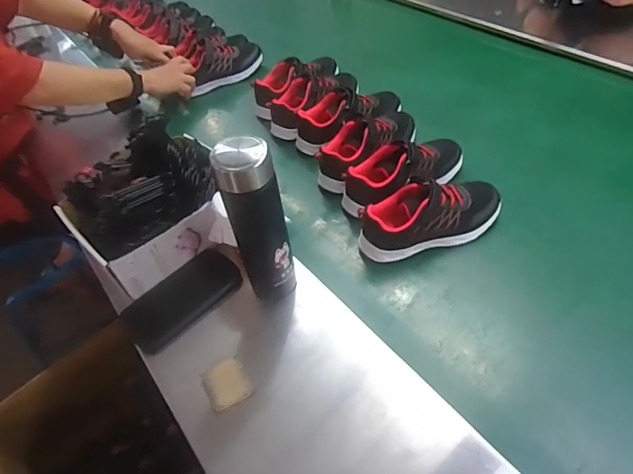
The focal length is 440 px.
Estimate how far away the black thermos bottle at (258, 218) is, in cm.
52.2
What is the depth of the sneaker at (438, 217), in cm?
63.3
